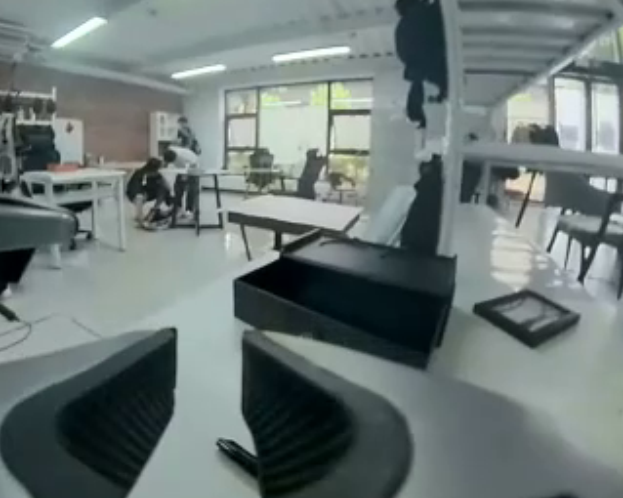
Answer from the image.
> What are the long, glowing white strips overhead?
Ceiling lights
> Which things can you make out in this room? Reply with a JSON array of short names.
["gripper fingers", "open black box", "pen-like object", "dark rectangular frame", "tables", "chairs", "people", "windows", "ceiling lights", "white cabinet"]
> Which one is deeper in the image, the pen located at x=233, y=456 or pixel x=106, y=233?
It would be pixel x=106, y=233.
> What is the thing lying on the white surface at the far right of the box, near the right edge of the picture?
It is a small dark rectangular frame or shallow tray lying flat.
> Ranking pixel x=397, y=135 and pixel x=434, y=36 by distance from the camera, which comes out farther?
The more distant is pixel x=397, y=135.
